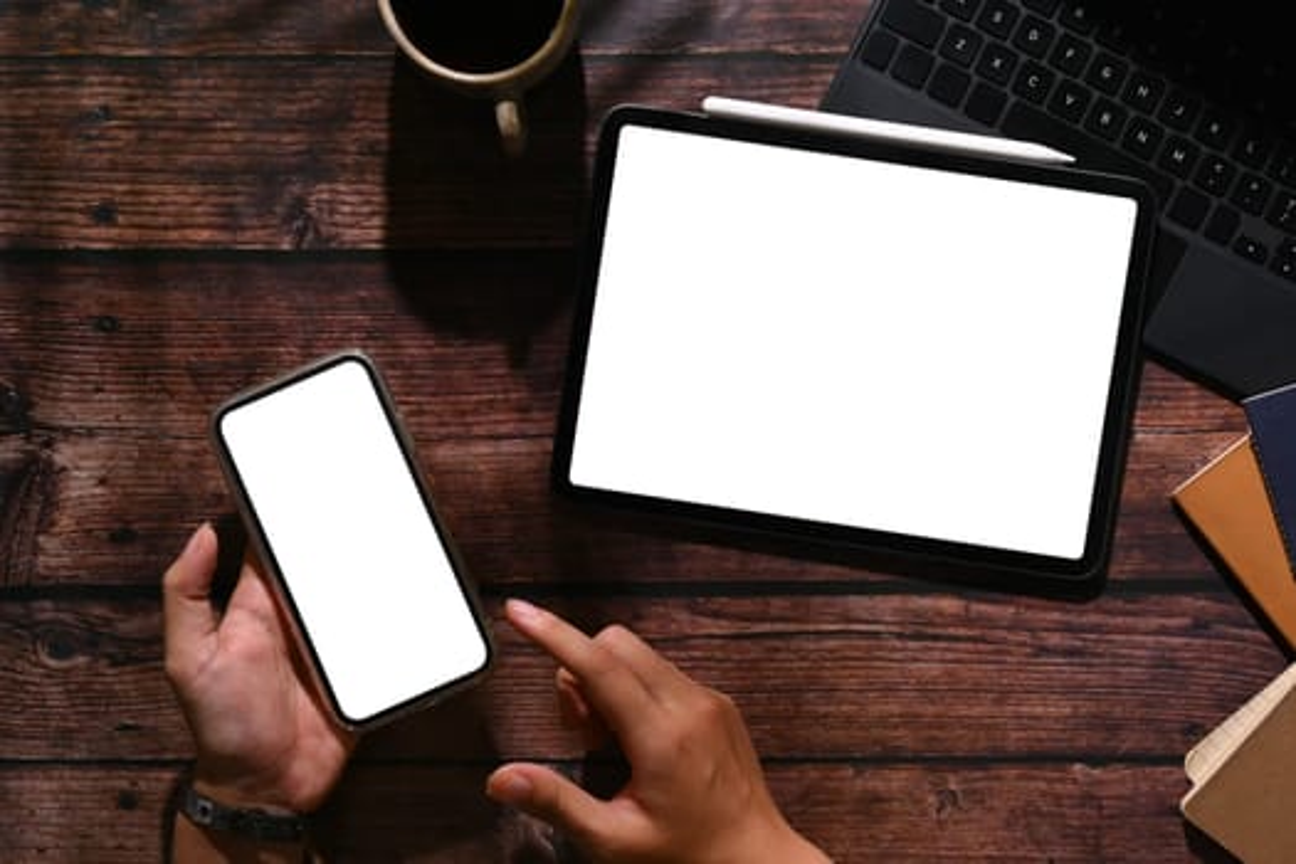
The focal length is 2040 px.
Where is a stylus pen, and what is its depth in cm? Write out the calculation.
Position in the image: (880, 132)
Edges: (702, 102), (1072, 161)
Span in pixels = √((1072 - 702)² + (161 - 102)²) = 375 px
Actual span ≈ 16.1 cm
Distance = focal length · actual span / span in pixels = 2040 · 16.1 / 375 = 87.6 cm
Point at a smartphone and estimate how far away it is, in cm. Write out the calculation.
Position in the image: (351, 539)
Edges: (282, 376), (420, 707)
Span in pixels = √((420 - 282)² + (707 - 376)²) = 359 px
Actual span ≈ 15.5 cm
Distance = focal length · actual span / span in pixels = 2040 · 15.5 / 359 = 88.1 cm
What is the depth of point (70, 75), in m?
0.918
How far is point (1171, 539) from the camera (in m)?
0.912
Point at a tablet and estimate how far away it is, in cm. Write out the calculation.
Position in the image: (855, 344)
Edges: (583, 294), (1131, 393)
Span in pixels = √((1131 - 583)² + (393 - 294)²) = 557 px
Actual span ≈ 24.3 cm
Distance = focal length · actual span / span in pixels = 2040 · 24.3 / 557 = 89.0 cm
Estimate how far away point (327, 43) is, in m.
0.915
